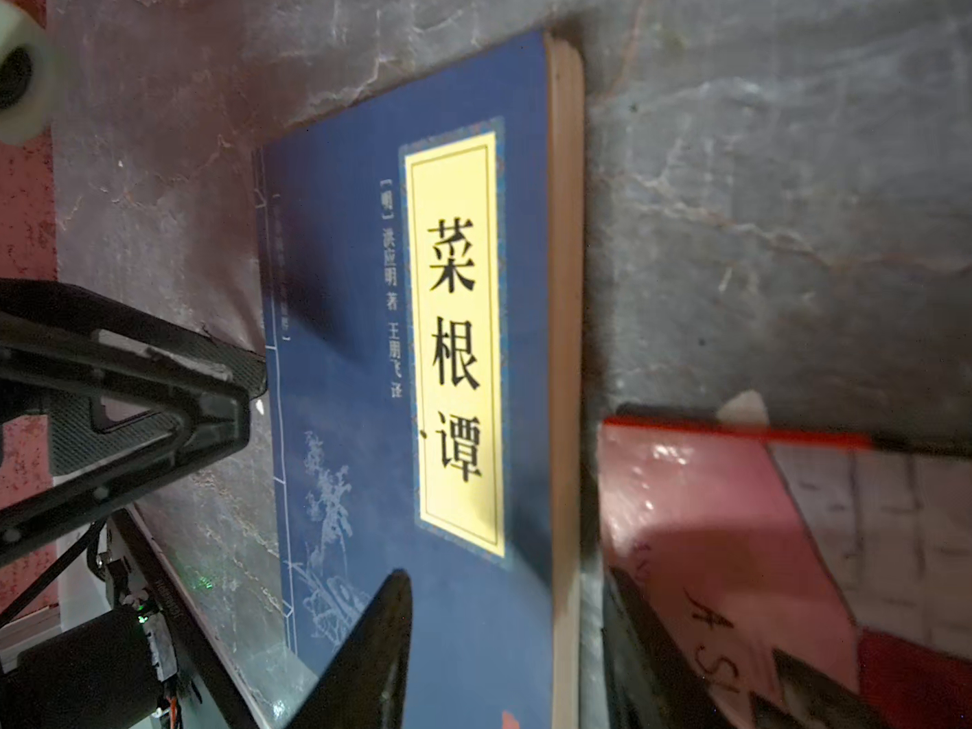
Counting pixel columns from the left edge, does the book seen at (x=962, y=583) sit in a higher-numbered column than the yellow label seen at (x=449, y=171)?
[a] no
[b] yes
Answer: [b]
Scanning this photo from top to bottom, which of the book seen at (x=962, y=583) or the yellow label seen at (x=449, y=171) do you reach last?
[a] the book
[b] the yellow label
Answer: [a]
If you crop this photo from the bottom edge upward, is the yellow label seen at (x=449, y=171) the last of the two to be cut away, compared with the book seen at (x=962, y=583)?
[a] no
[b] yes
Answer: [b]
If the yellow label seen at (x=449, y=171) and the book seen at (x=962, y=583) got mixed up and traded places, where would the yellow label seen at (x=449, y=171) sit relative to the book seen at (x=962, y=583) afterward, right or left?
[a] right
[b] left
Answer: [a]
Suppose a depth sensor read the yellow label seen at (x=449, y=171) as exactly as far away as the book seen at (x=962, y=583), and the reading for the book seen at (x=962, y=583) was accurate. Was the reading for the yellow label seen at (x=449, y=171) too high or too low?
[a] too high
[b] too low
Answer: [b]
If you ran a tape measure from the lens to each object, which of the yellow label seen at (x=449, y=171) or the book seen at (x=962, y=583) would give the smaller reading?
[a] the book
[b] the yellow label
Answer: [a]
